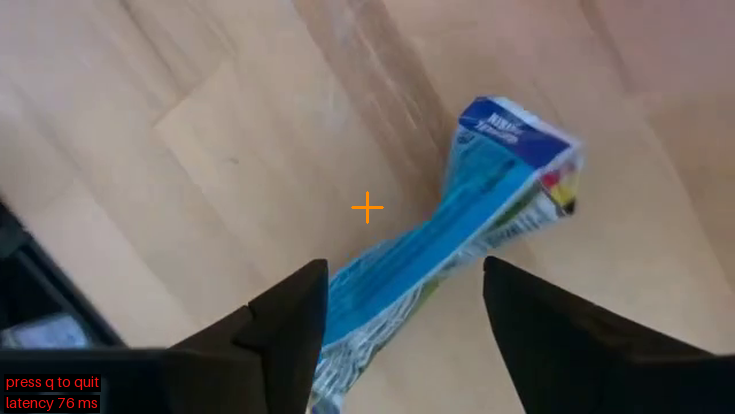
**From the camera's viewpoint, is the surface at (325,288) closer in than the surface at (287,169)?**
yes

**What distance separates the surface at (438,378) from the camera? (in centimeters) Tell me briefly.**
15.1cm from the camera.

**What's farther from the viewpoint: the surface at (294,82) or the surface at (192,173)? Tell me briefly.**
The surface at (192,173), I'd say.

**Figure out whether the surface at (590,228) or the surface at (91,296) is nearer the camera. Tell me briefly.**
Going with the surface at (590,228).

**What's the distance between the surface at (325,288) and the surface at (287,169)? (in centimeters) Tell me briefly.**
That's roughly 5.1cm.

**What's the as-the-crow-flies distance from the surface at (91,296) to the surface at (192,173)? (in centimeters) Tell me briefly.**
Close to 9.4cm.

